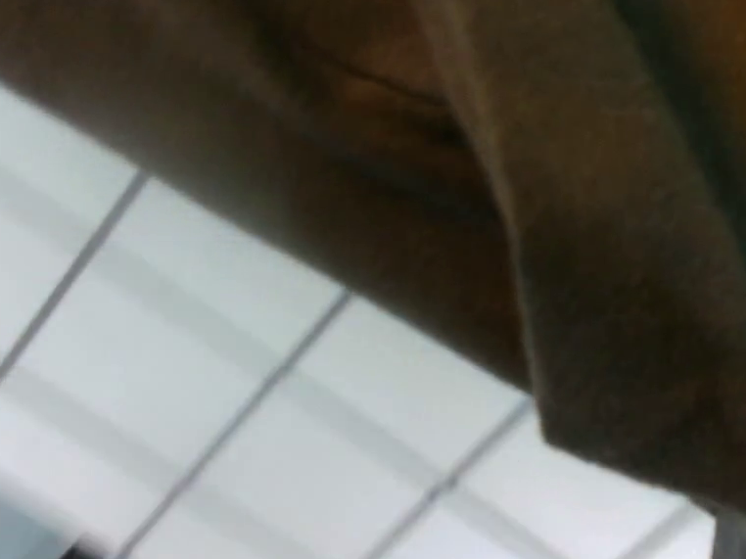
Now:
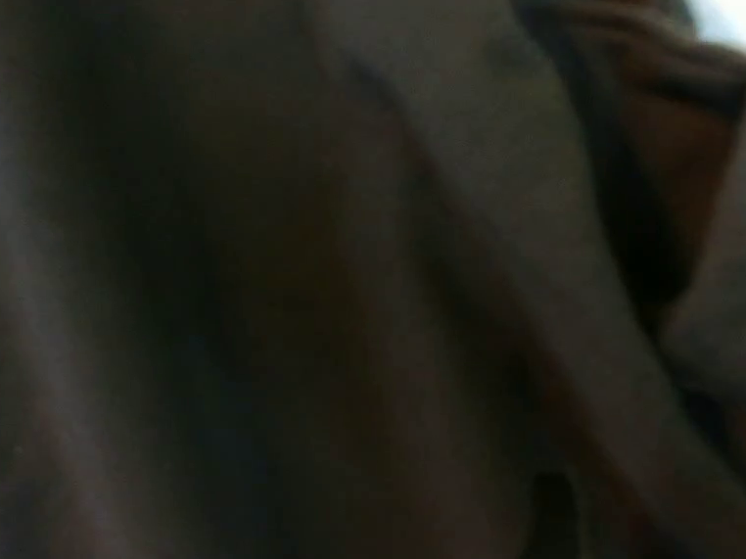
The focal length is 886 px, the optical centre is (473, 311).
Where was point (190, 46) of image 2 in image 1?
out of view
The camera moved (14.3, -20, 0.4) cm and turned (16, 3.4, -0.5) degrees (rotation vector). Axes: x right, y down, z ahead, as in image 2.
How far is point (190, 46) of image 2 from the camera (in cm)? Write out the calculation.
Match in image 1: out of view, so can't triangulate
Depth ~ 15.5 cm
